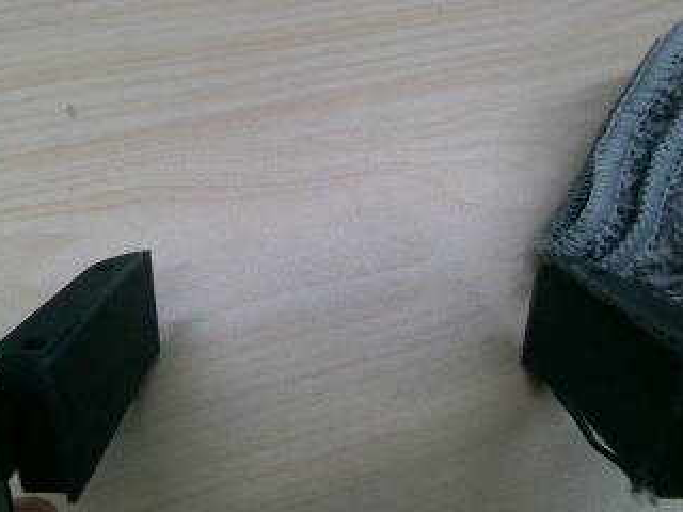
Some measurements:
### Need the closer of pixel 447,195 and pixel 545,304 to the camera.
pixel 545,304

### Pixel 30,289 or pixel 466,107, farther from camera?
pixel 466,107

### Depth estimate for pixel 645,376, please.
6.7 centimeters

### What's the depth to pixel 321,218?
11.6 centimeters

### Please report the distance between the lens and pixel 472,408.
9.9 centimeters

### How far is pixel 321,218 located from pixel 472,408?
5.5 centimeters

